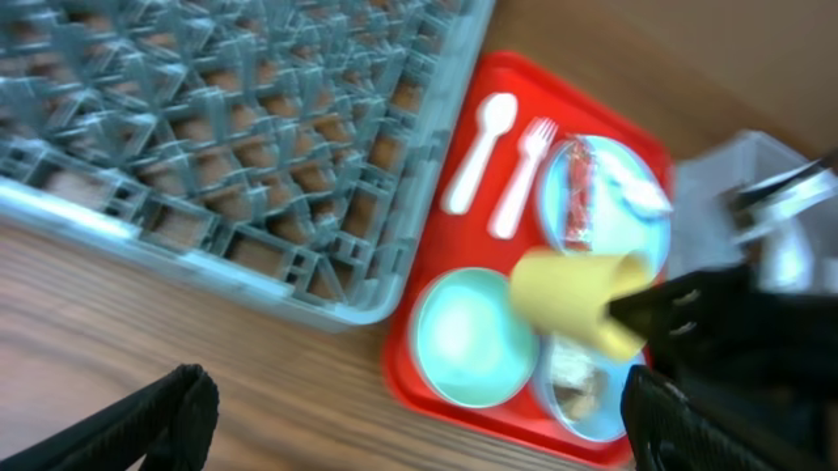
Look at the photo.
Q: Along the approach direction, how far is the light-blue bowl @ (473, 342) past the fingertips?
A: 25.5 cm
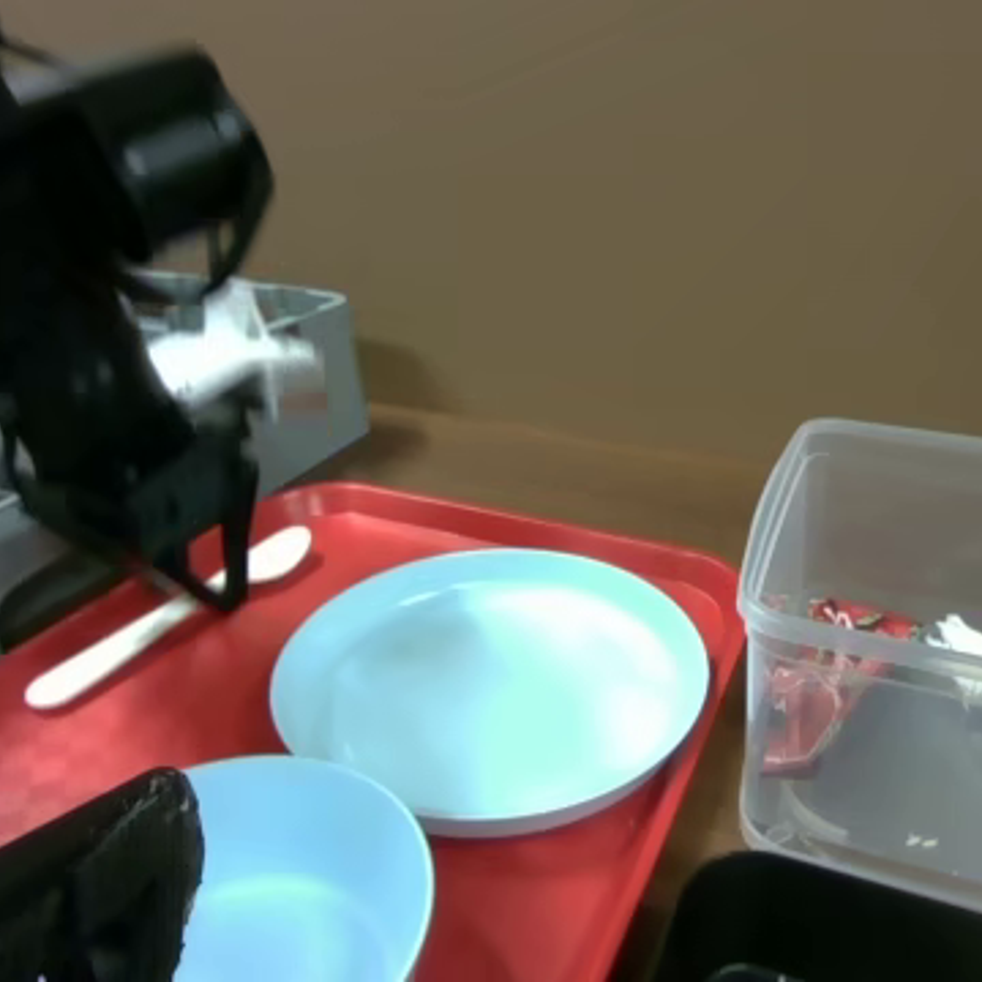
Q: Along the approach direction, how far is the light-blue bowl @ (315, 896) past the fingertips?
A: 13.1 cm
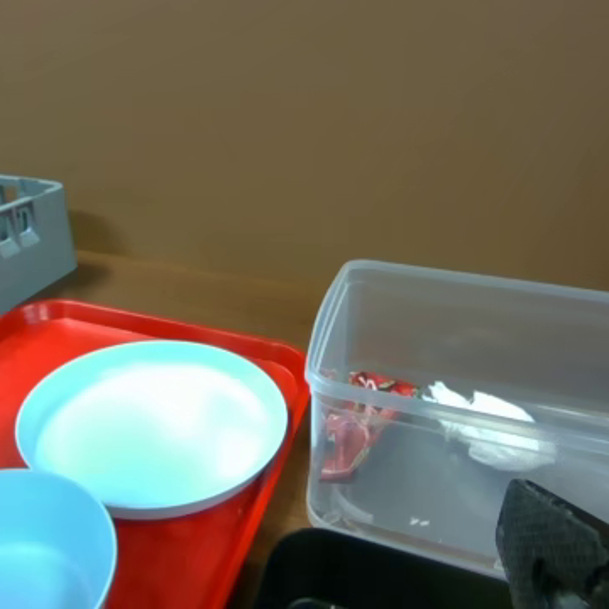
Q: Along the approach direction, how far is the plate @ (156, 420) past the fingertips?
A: 25.6 cm
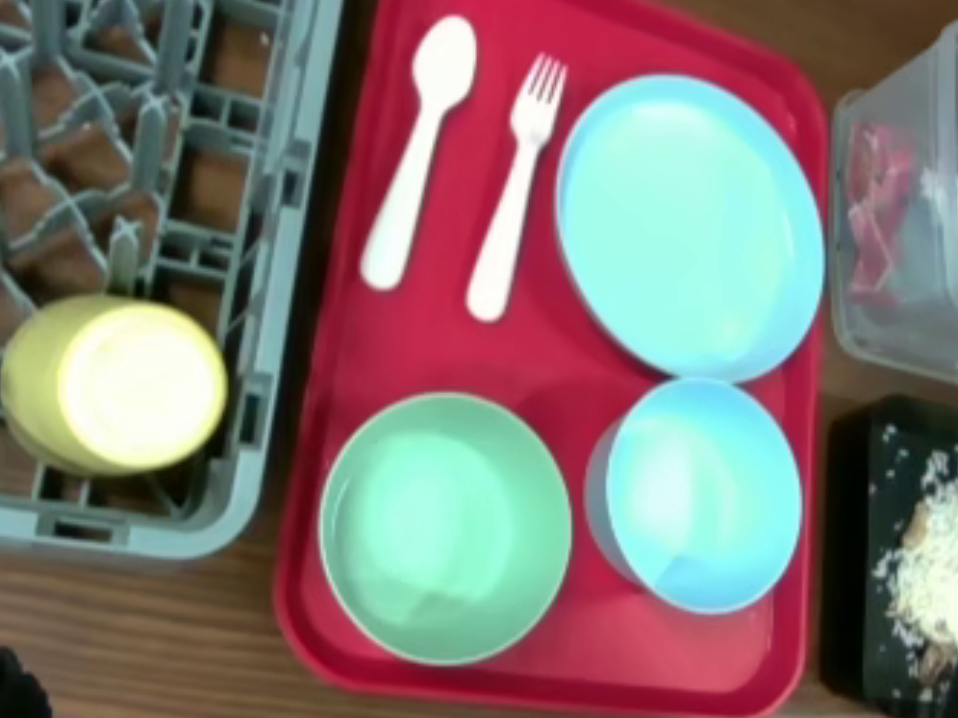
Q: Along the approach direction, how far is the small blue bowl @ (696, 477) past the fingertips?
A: 36.8 cm
